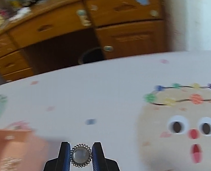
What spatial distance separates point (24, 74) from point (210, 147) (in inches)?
44.56

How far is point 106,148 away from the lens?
0.19 metres

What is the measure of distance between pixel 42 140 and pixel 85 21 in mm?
639

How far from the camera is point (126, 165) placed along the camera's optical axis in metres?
0.17

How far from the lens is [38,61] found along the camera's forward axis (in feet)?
3.36

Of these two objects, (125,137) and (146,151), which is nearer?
(146,151)

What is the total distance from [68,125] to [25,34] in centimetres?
77.2

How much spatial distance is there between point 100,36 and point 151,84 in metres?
0.59

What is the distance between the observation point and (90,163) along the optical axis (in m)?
0.18

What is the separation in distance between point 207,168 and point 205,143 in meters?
0.03

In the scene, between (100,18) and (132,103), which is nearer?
(132,103)

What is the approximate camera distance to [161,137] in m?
0.18

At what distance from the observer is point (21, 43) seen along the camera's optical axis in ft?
2.73

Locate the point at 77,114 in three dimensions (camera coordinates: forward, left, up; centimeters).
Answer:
(24.0, 4.3, -4.5)

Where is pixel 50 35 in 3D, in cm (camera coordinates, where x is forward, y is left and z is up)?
(78.9, 28.1, 28.0)

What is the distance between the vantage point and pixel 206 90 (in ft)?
0.70

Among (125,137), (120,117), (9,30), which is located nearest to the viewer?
(125,137)

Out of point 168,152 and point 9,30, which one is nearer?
point 168,152

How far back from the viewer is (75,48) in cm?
111.2

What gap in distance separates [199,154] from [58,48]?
1.10m

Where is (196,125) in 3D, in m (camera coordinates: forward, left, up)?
(0.178, -0.122, -0.047)

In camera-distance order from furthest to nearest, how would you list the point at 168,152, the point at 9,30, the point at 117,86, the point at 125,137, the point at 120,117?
the point at 9,30 > the point at 117,86 > the point at 120,117 > the point at 125,137 > the point at 168,152

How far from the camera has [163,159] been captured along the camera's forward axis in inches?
6.34
